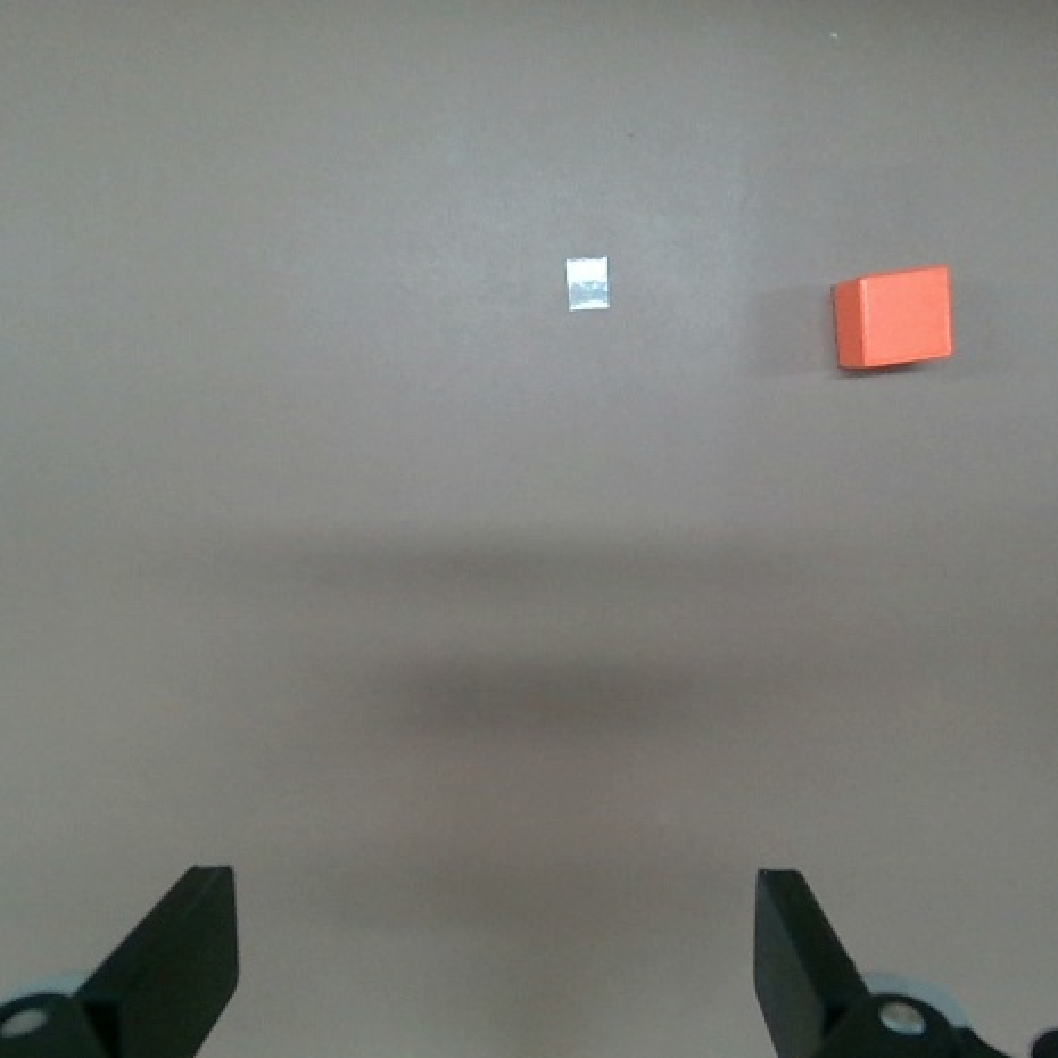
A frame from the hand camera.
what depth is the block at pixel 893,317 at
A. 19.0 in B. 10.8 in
A
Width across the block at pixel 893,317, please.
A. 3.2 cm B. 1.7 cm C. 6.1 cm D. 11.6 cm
C
